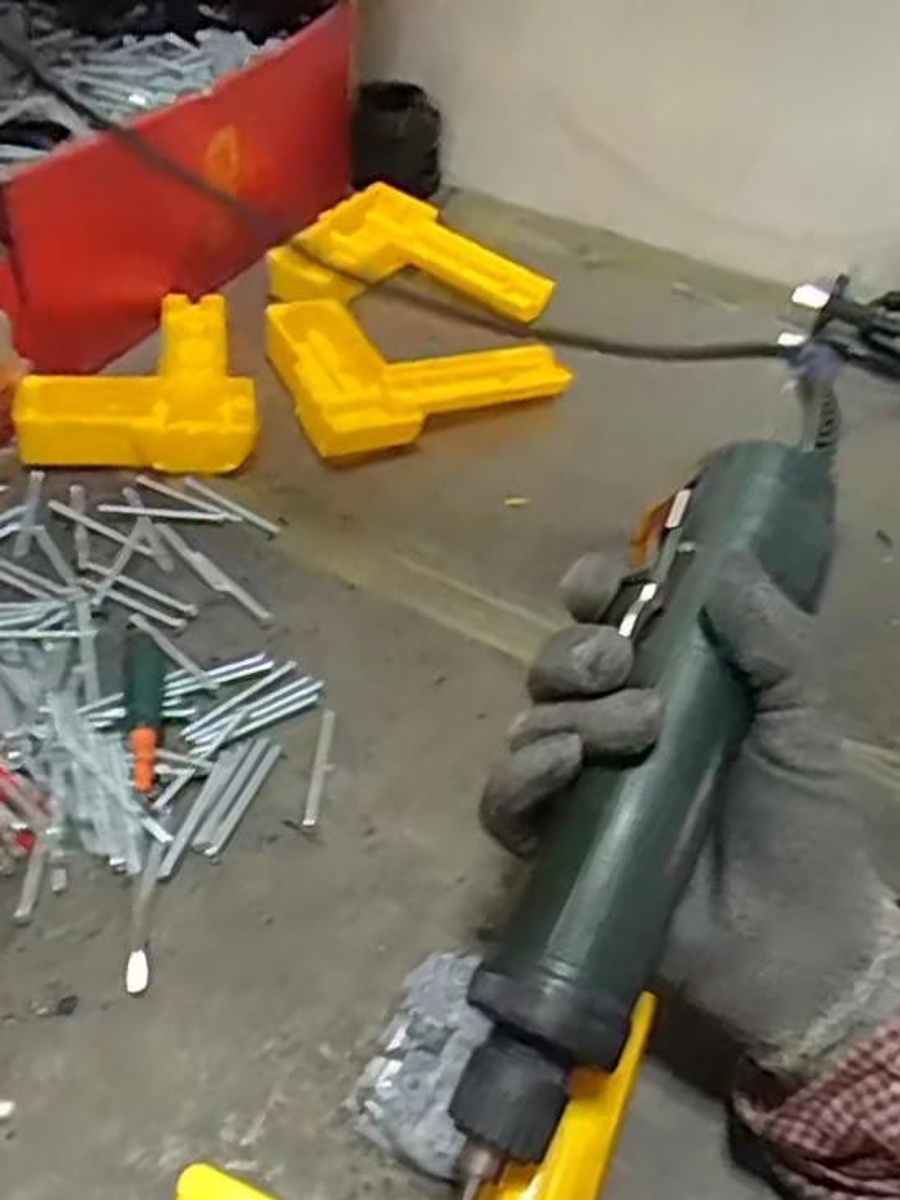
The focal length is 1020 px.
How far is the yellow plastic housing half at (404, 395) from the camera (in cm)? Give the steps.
Endpoints: (287, 395), (569, 371)
Real size: about 15.4 cm
Size in the image = sqrt((569 - 287)^2 + (395 - 371)^2) = 283 px
Depth = focal length * real size / size in the image = 1020 * 15.4 / 283 = 55.5 cm
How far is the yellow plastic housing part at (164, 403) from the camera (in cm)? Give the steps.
Endpoints: (11, 406), (257, 406)
Real size: about 13.1 cm
Size in the image = 257 - 11 = 246 px
Depth = focal length * real size / size in the image = 1020 * 13.1 / 246 = 54.3 cm
